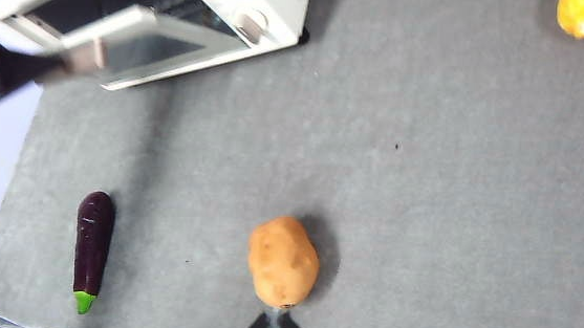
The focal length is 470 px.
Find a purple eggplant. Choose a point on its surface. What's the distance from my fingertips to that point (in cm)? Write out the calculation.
Where the fingertips would meet: pixel (277, 323), depth ≈ 13.4 cm
Purple eggplant: pixel (94, 249), depth ≈ 64.0 cm
Ahead = object depth - fingertip depth = 64.0 - 13.4 = 50.6 cm
Right of the fingertips ≈ -24.7 cm
Down from the fingertips ≈ -0.2 cm
Straight-line distance = √(ahead² + right² + down²) = √(50.6² + (-24.7)² + (-0.2)²) = 56.3 cm
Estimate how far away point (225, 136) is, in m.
0.598
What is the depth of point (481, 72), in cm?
42.9
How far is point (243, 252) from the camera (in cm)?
52.5
